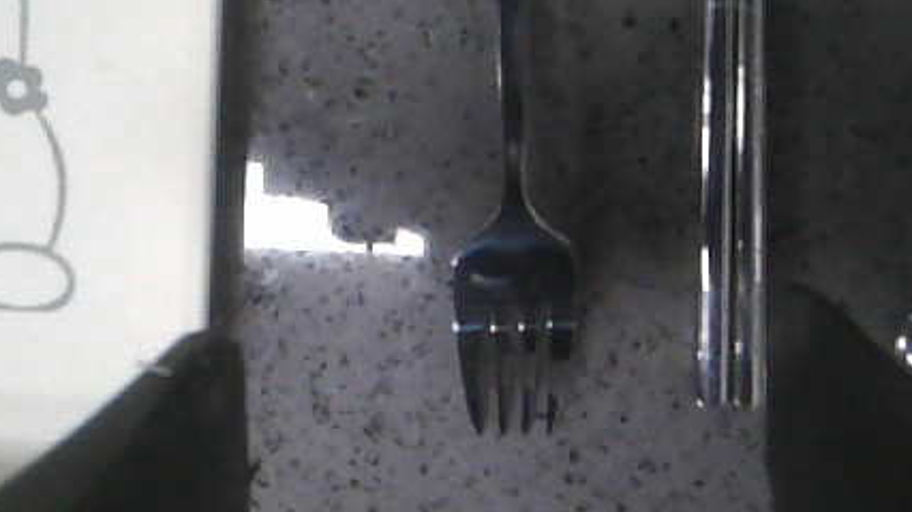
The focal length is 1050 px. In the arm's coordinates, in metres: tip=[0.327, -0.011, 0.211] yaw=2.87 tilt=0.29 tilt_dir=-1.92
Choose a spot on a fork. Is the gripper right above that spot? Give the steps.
Fork: at (517, 270)
Spot straight below the gripper: (505, 242)
Offset right in the picture ≈ 0.003 m
Offset up in the picture ≈ -0.006 m
Picture right, in the arm's axes = (cos(yaw), sin(yaw)) = (cos(2.87), sin(2.87)) = (-0.963, 0.268)
Picture up, in the arm's axes = (-sin(yaw), cos(yaw)) = (-0.268, -0.963)
Move = offset right · picture right + offset up · picture up = 0.003 · (-0.963, 0.268) + (-0.006) · (-0.268, -0.963) = (-0.001, 0.007) m
Target = tip + move = (0.327, -0.011) + (-0.001, 0.007) = (0.326, -0.004) m
Length of the move = √((-0.001)² + 0.007²) = 0.007 m
Lined up (within 0.02 m)? 0.007 < 0.02, so yes
